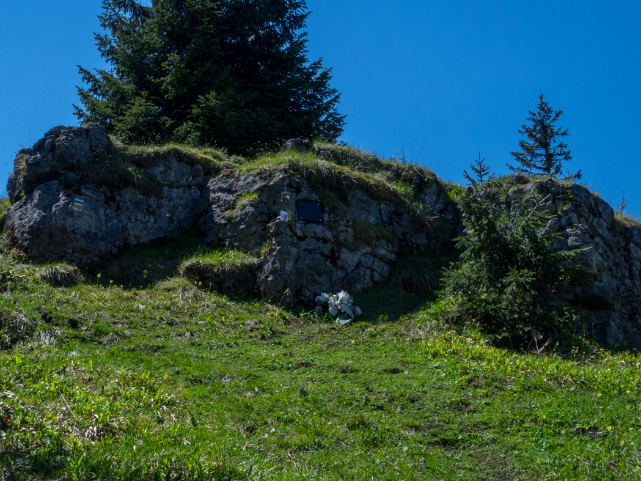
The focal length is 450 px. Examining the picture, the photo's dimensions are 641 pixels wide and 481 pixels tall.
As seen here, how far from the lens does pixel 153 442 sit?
162 inches

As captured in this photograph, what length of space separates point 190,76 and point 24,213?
723 centimetres

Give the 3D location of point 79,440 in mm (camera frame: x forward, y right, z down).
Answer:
(3908, -2114, 1759)

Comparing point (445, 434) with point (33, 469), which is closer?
point (33, 469)

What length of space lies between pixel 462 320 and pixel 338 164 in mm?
6310

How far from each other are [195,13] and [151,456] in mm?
15757

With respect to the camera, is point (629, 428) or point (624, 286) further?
point (624, 286)

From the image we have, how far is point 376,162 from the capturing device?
14.6 meters

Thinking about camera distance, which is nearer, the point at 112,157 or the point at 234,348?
the point at 234,348

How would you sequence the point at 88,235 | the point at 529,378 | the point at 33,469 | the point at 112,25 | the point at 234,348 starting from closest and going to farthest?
the point at 33,469, the point at 529,378, the point at 234,348, the point at 88,235, the point at 112,25

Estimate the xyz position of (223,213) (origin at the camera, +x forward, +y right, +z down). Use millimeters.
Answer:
(12058, -2601, -724)

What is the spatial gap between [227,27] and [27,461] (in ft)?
51.7

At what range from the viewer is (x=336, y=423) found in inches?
208

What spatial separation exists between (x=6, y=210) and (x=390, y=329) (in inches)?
409

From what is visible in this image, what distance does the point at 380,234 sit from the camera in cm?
1250

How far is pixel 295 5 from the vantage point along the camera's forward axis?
1776cm

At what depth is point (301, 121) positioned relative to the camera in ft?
53.9

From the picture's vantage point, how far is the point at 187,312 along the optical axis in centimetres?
933

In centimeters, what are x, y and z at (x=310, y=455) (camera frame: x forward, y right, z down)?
(453, -11, 217)

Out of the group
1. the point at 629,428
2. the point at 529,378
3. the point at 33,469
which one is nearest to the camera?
the point at 33,469

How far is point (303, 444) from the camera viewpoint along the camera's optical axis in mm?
4732

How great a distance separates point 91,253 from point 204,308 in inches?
139

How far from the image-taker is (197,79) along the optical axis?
15377 millimetres
